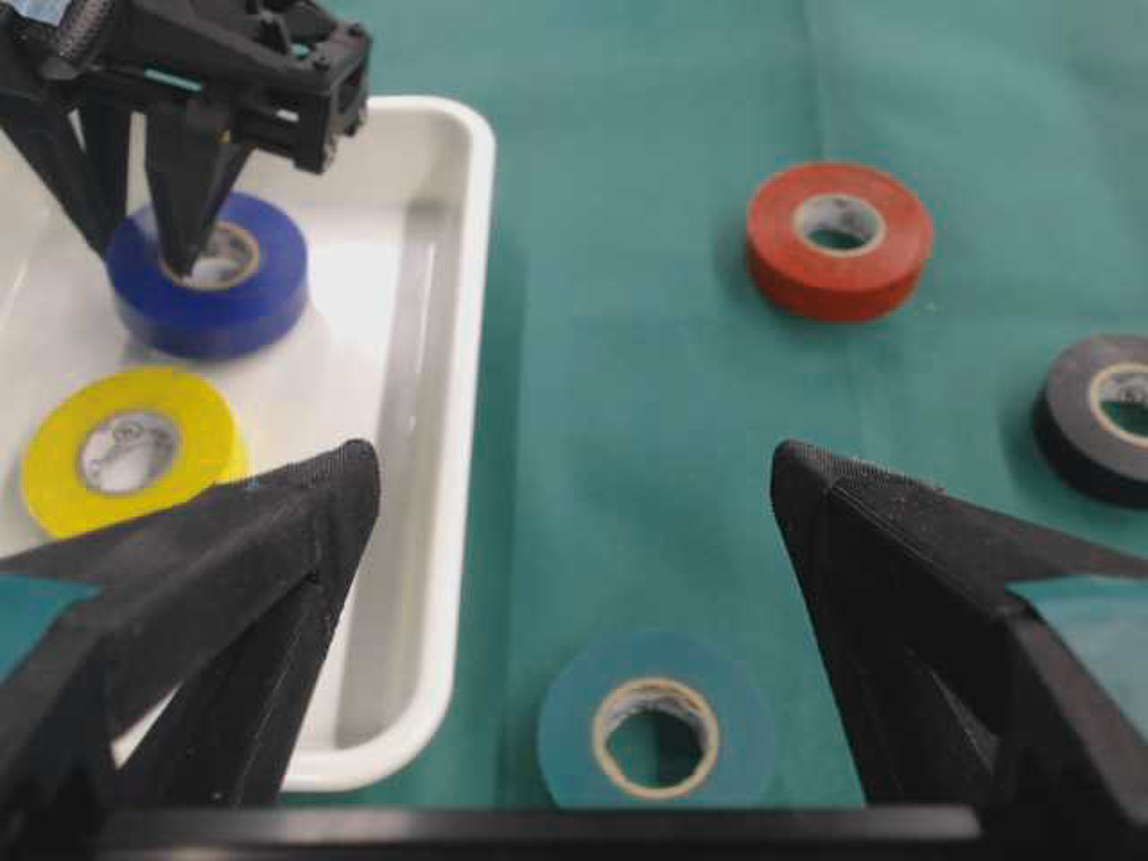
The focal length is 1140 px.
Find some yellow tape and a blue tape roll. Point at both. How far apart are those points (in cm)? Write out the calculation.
Yellow tape: at (162, 422), depth ~ 41.4 cm
Blue tape roll: at (632, 673), depth ~ 35.8 cm
Gap across the image ~ 18.5 cm
Depth gap = 41.4 - 35.8 = 5.6 cm
Total distance = sqrt(gap across the image**2 + depth gap**2) = sqrt(18.5**2 + 5.6**2) = 19.3 cm
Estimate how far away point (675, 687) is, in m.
0.35
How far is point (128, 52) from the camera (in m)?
0.34
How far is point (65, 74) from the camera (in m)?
0.34
